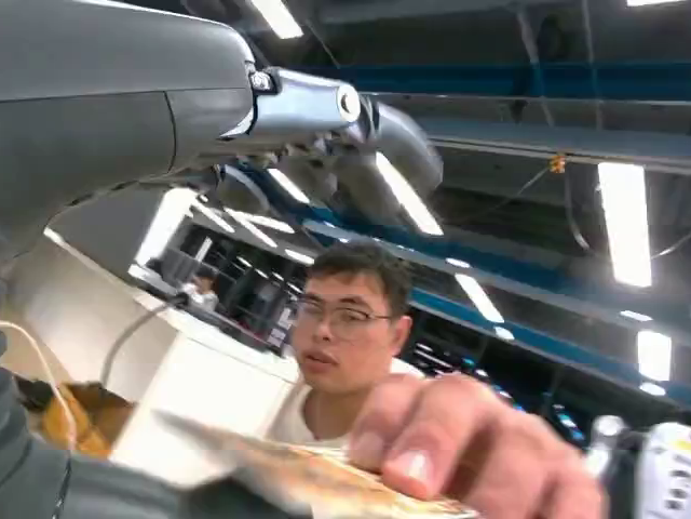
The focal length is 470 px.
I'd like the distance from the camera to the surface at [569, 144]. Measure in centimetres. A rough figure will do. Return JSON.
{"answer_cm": 240}
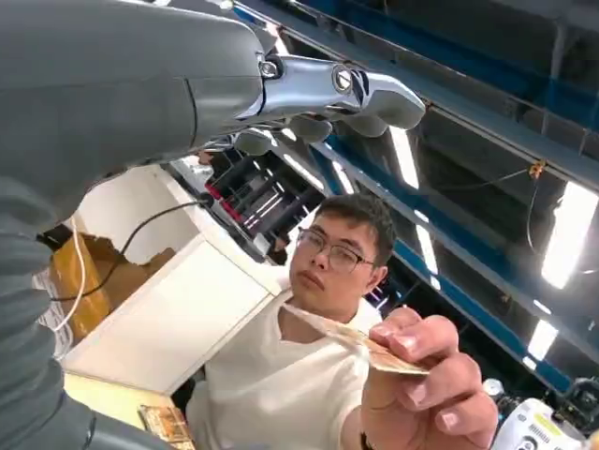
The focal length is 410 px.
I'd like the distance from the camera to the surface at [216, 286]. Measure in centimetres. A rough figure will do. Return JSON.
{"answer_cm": 59}
